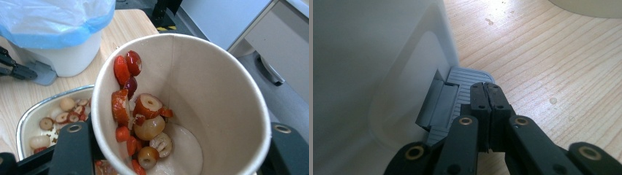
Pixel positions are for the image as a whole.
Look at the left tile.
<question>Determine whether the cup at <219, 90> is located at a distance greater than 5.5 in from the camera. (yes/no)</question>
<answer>No</answer>
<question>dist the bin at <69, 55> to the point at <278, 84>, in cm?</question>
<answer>194.4 cm</answer>
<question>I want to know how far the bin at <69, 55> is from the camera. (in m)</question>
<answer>0.318 m</answer>
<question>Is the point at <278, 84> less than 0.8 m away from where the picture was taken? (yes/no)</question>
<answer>No</answer>
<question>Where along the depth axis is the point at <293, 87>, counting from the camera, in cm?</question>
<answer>113.2 cm</answer>
